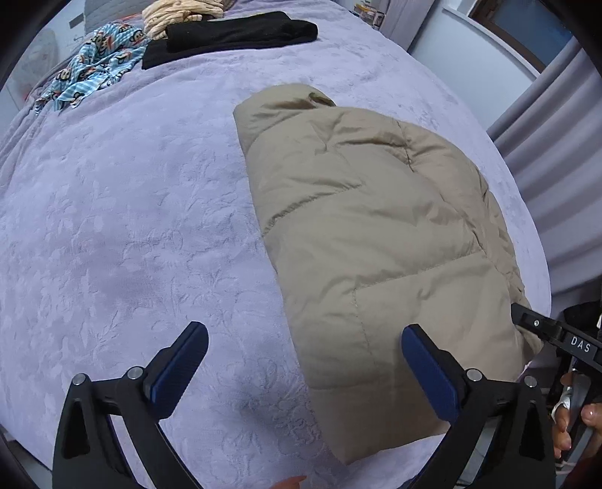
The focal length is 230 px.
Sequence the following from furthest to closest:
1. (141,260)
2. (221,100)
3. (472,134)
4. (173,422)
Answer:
(472,134) → (221,100) → (141,260) → (173,422)

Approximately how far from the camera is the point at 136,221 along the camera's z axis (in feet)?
0.828

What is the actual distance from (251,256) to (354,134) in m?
0.172

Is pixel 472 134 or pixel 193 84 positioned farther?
pixel 472 134

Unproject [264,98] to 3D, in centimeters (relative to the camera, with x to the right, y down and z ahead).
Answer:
(-4.4, -18.9, 22.7)

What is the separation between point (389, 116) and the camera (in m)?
0.365

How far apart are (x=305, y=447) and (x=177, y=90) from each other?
2.023 feet

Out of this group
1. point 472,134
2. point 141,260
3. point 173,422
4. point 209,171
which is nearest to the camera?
point 173,422

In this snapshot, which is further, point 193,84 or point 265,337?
point 193,84

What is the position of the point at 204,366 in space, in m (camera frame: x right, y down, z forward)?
(-0.101, 0.112, 0.210)

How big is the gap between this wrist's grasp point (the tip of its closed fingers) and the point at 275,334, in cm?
11.6

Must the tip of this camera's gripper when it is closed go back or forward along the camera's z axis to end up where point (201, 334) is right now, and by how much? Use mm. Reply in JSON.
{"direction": "back", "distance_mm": 29}

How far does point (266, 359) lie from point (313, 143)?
21.7cm

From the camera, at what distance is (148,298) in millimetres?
226

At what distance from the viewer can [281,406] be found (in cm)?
20.5

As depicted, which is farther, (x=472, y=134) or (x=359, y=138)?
(x=472, y=134)

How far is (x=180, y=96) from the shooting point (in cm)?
32.7

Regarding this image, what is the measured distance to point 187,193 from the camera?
0.896 feet

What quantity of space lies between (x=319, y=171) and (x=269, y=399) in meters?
0.222

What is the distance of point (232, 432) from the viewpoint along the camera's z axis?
0.185 meters

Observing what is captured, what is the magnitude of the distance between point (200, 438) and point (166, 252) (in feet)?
0.714

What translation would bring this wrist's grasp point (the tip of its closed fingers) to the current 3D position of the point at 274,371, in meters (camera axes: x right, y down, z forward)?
(-0.028, 0.081, 0.088)

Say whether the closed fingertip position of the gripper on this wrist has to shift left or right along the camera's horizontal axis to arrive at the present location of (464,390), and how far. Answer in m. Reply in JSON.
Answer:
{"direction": "right", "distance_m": 0.055}

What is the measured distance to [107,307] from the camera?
211mm

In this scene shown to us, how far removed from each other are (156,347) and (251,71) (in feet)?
1.709

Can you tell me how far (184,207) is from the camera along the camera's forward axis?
26.7 centimetres

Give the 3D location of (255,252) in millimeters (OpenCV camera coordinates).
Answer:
(-53, -7, 262)
